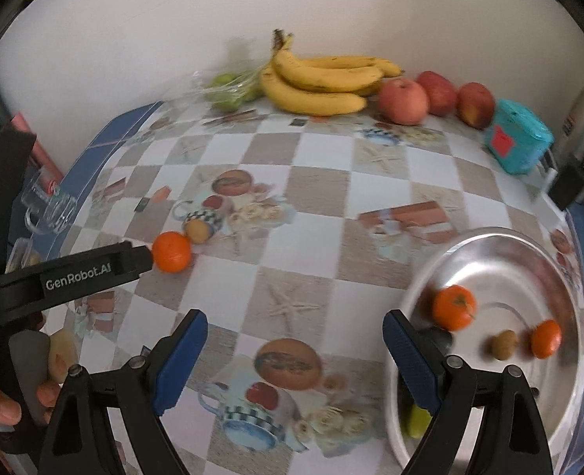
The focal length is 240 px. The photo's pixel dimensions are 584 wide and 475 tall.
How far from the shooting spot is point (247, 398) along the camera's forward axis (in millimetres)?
153

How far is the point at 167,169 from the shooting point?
30.6 centimetres

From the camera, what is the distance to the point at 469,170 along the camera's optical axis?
0.234 m

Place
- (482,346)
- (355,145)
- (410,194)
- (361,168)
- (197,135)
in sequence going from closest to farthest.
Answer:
(482,346)
(410,194)
(361,168)
(355,145)
(197,135)

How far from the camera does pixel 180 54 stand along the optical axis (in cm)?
38.0

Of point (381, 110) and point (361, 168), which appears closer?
point (361, 168)

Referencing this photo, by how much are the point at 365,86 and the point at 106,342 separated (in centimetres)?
45.4

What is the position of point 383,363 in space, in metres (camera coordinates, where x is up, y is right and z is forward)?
(-0.095, 0.069, 0.154)

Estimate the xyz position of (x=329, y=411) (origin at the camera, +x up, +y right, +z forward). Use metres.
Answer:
(-0.127, 0.027, 0.141)

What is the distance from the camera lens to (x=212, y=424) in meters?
0.142

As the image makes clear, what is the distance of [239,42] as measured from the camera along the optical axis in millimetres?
350

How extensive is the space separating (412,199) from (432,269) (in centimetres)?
9.5

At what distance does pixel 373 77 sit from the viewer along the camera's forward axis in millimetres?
267

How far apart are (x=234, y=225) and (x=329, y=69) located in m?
0.250

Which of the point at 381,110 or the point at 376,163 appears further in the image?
the point at 381,110

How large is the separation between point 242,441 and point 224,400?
3.8cm

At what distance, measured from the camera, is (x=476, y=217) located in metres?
0.201
